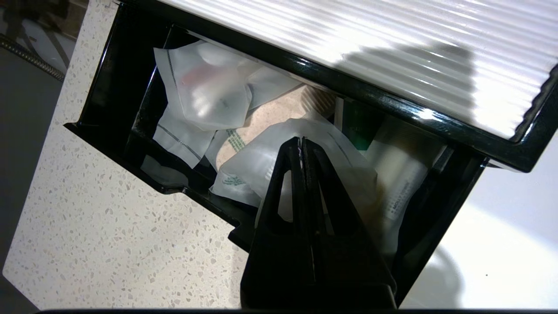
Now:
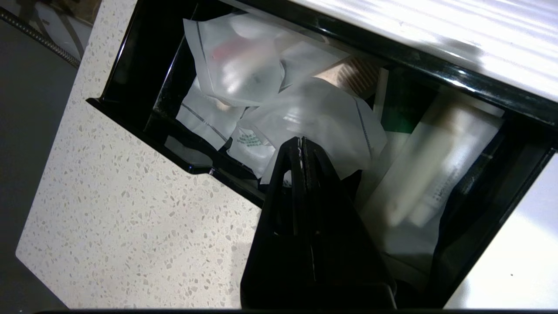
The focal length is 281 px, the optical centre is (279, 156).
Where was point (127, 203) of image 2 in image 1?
[111, 220]
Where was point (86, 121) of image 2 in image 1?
[69, 141]
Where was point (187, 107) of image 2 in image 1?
[162, 127]
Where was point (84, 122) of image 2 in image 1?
[67, 142]
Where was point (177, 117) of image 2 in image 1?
[154, 138]
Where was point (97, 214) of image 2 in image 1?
[82, 231]
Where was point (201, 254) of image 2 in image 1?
[182, 267]
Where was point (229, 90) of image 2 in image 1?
[199, 115]
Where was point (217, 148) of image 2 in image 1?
[192, 166]
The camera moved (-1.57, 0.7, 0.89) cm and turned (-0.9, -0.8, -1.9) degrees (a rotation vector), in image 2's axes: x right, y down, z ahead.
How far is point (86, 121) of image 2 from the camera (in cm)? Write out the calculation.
In image 1: (69, 141)
Lens distortion: small
Without the rotation = (69, 141) rotated by (0.9, 0.8, 1.9) degrees = (75, 130)
Disparity in x = 75 - 86 = -11 px
Pixels from centre = 75 - 279 = -204 px
Depth = (focal length * move right - pixels from centre * move ahead) / disparity = (281 * (-1.57) - (-204) * 0.89) / (-11) = (-441.17 - (-181.56)) / (-11) = -259.61 / (-11) = 23.6 cm
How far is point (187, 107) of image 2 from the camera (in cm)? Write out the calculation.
In image 1: (162, 127)
Lens distortion: small
Without the rotation = (162, 127) rotated by (0.9, 0.8, 1.9) degrees = (167, 119)
Disparity in x = 167 - 187 = -20 px
Pixels from centre = 167 - 279 = -112 px
Depth = (focal length * move right - pixels from centre * move ahead) / disparity = (281 * (-1.57) - (-112) * 0.89) / (-20) = (-441.17 - (-99.68)) / (-20) = -341.49 / (-20) = 17.1 cm
